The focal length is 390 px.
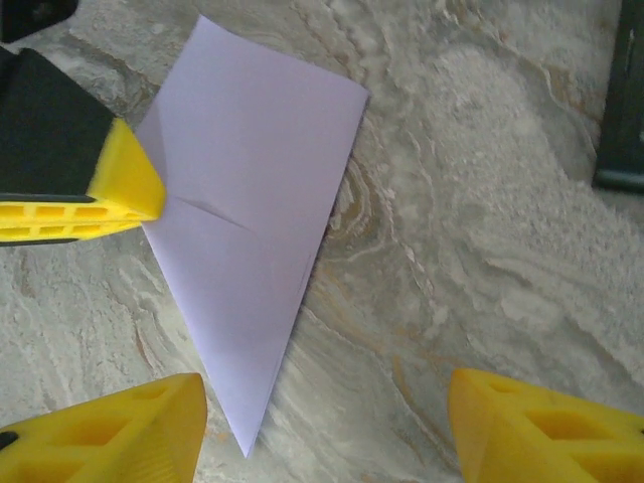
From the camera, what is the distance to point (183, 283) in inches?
8.10

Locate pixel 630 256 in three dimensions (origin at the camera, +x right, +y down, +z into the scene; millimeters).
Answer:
(131, 6, 165)

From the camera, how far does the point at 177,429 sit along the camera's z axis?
0.08 metres

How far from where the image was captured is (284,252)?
202mm

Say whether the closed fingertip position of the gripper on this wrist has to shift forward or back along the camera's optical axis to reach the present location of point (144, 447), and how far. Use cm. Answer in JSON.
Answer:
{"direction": "back", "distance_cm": 2.7}

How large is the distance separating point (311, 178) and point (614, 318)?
0.498ft

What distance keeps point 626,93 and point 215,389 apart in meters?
0.24

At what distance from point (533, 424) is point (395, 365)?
0.10 meters

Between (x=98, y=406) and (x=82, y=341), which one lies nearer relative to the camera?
(x=98, y=406)

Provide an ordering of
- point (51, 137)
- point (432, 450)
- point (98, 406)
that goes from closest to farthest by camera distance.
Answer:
point (98, 406)
point (51, 137)
point (432, 450)

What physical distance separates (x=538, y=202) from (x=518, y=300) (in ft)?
0.16

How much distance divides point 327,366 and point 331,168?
4.04 inches

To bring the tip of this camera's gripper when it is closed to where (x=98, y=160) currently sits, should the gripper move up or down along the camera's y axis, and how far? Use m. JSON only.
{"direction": "up", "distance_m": 0.064}

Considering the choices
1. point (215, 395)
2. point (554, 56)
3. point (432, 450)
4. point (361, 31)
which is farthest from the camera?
point (361, 31)

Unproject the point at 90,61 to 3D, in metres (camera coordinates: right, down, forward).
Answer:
(-0.177, -0.137, 0.295)

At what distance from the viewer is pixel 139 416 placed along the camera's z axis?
7.0 cm

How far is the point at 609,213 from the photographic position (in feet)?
0.57

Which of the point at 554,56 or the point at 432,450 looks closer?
the point at 432,450

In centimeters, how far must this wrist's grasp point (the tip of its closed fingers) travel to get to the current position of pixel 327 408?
8.8

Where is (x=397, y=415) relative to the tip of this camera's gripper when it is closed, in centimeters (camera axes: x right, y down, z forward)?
(3.0, 3.8, 7.2)

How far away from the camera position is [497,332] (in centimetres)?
16.7

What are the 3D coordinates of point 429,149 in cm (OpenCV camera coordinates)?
(5.5, -4.8, 20.5)

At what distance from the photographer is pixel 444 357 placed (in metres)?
0.17

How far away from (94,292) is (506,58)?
26.4cm

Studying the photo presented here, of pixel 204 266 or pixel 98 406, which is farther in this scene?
pixel 204 266

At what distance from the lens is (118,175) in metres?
0.14

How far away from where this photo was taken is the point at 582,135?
189 millimetres
